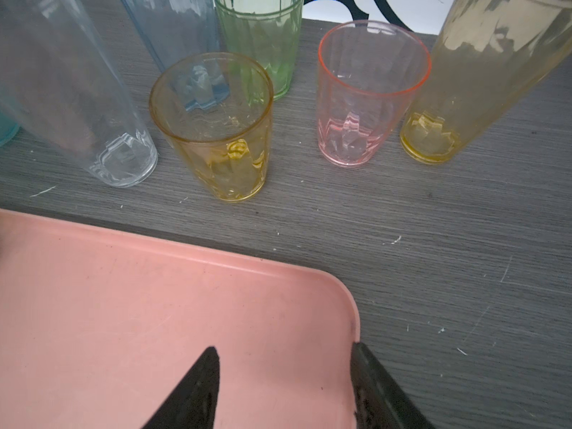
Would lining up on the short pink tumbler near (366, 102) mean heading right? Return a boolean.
True
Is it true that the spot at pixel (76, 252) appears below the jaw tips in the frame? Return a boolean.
False.
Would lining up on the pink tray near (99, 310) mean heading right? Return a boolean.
False
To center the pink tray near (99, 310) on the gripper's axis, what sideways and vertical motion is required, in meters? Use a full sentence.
The alignment correction needed for the pink tray near (99, 310) in the gripper frame is 0.147 meters left and 0.061 meters down.
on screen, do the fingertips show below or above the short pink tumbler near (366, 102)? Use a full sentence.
The fingertips appear below the short pink tumbler near (366, 102) in the picture.
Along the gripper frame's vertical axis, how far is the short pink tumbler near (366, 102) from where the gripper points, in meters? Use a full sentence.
For the arm to point straight at the short pink tumbler near (366, 102), its up/down shift in gripper coordinates is 0.079 meters up.
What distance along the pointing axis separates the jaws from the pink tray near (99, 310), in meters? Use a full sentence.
The axial distance from the jaws to the pink tray near (99, 310) is 0.078 meters.
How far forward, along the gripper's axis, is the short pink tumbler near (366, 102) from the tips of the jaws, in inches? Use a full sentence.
Moving straight along its axis, the tool tip reaches the level of the short pink tumbler near (366, 102) after 4.9 inches.
